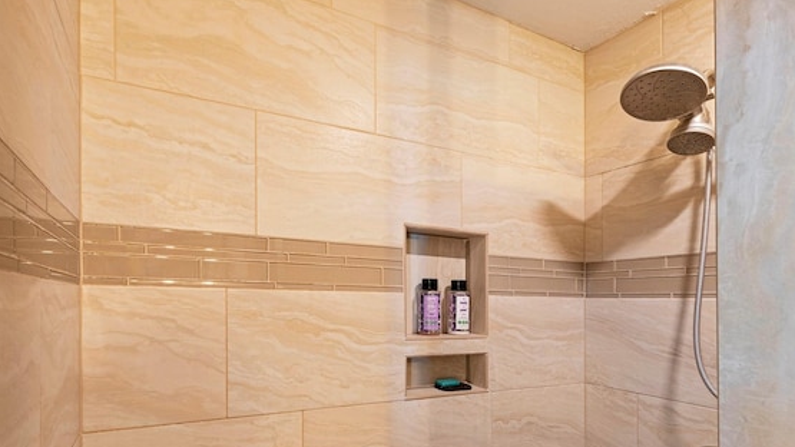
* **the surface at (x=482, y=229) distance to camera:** 164.5 cm.
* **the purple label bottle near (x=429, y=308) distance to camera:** 156.6 cm.
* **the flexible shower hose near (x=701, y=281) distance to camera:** 144.7 cm.
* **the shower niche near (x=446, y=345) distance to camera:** 157.1 cm.
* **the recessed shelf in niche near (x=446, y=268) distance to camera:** 169.3 cm.
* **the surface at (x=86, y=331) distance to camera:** 113.9 cm.
